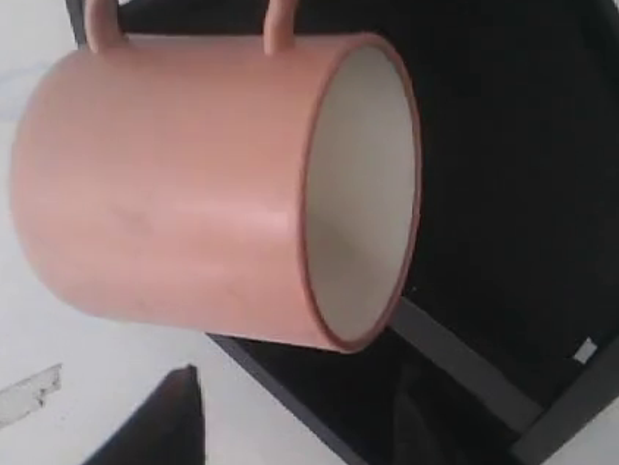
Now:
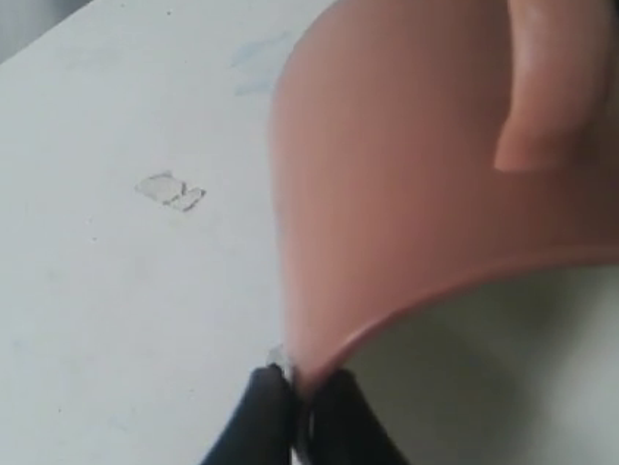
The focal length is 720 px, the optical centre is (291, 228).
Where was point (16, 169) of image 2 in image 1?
out of view
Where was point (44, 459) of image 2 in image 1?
out of view
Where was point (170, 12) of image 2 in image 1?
out of view
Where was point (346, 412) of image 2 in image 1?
on the gripper
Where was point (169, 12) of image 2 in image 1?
out of view
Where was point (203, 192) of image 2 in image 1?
out of view
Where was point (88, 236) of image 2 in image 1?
out of view
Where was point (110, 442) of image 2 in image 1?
out of view
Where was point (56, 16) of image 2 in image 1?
out of view
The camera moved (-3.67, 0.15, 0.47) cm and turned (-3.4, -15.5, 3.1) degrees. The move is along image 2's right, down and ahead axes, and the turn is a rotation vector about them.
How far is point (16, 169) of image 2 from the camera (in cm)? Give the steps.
Same point in image 1: out of view, so can't triangulate
Estimated depth ≈ 54.2 cm
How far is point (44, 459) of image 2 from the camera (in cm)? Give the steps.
Same point in image 1: out of view, so can't triangulate
Estimated depth ≈ 40.9 cm
